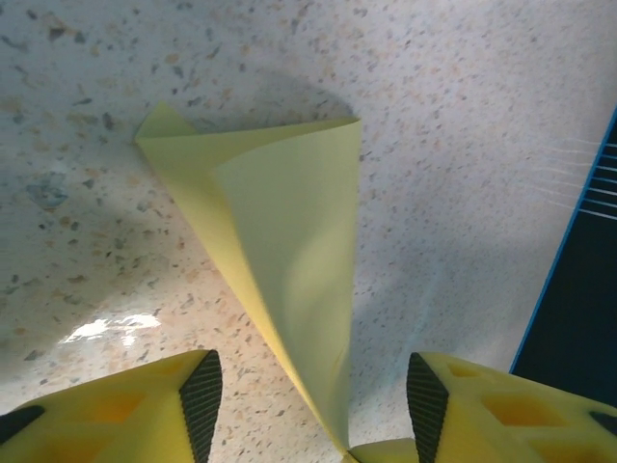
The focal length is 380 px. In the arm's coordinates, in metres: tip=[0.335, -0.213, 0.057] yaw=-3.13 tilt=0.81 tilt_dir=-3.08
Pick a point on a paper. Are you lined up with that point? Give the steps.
Paper: pixel (280, 241)
Going straight down, the gripper lands at: (211, 294)
Error right in the image ≈ 0.024 m
Error up in the image ≈ 0.013 m
Image right, in the arm's axes = (cos(yaw), sin(yaw)) = (cos(-3.13), sin(-3.13)) = (-1.000, -0.012)
Image up, in the arm's axes = (-sin(yaw), cos(yaw)) = (0.012, -1.000)
Move = error right × image right + error up × image up = 0.024 × (-1.000, -0.012) + 0.013 × (0.012, -1.000) = (-0.024, -0.013) m
New position = tip + move = (0.335, -0.213) + (-0.024, -0.013) = (0.311, -0.226) m
Distance to move = √((-0.024)² + (-0.013)²) = 0.027 m
Lined up (within 0.02 m)? 0.027 ≥ 0.02, so no
